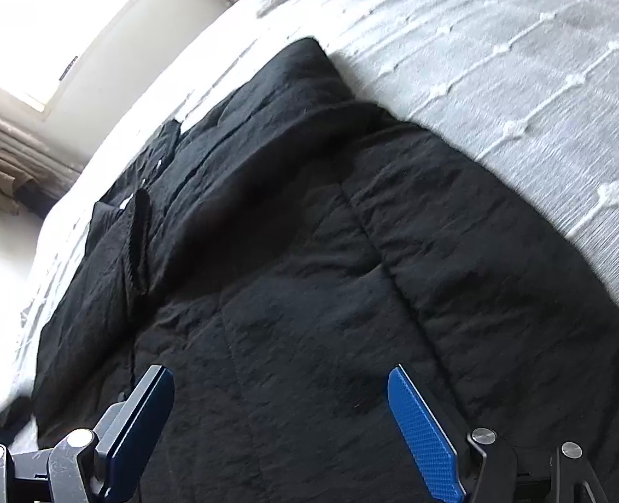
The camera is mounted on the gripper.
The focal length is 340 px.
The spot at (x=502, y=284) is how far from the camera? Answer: About 0.115 m
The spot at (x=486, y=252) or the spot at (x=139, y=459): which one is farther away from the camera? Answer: The spot at (x=486, y=252)
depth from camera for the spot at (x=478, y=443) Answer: About 0.066 m
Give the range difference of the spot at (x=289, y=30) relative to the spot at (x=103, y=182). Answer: About -0.289 m
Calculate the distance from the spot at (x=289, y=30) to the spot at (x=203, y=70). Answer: About 0.293 m
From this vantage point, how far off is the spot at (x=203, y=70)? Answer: About 0.665 m
